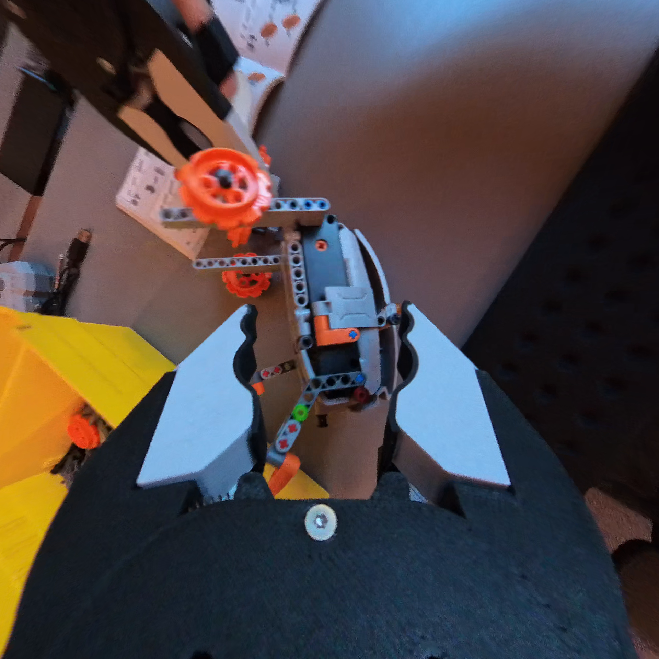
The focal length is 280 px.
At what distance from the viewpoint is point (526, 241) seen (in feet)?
0.621

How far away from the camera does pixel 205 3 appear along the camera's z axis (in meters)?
0.154

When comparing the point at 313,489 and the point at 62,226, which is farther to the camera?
the point at 62,226

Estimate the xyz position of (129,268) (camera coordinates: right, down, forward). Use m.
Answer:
(-0.215, -0.066, 0.298)

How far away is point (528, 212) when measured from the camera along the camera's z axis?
189 millimetres

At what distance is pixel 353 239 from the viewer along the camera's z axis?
0.168 metres

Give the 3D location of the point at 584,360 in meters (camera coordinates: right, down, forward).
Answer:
(0.149, 0.018, 0.162)

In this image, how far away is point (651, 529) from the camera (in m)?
0.288

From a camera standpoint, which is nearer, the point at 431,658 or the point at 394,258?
the point at 431,658

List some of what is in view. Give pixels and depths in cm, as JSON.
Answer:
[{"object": "yellow bin", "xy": [71, 356], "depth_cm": 19.6}]

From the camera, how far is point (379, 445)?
0.217m

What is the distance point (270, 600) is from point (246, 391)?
0.049m

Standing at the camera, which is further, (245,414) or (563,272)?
(563,272)

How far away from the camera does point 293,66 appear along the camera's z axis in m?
0.242

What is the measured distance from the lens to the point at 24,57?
354 mm

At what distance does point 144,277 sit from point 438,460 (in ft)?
1.077

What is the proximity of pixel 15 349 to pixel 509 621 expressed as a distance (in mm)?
335

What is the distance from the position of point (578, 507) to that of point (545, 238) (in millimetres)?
172
